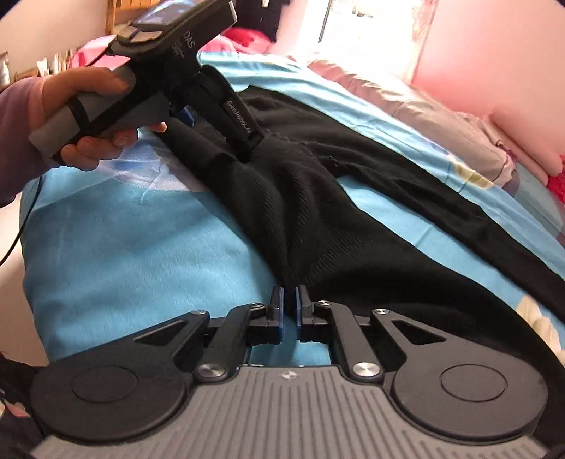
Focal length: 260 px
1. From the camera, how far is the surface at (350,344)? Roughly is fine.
I'd say 7 centimetres.
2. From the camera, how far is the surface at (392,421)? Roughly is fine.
I'd say 4 centimetres.
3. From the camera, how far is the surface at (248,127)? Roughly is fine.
I'd say 20 centimetres.
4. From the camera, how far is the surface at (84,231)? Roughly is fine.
I'd say 15 centimetres.
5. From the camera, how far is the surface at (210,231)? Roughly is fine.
I'd say 18 centimetres.
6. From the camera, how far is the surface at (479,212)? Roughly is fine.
I'd say 31 centimetres.
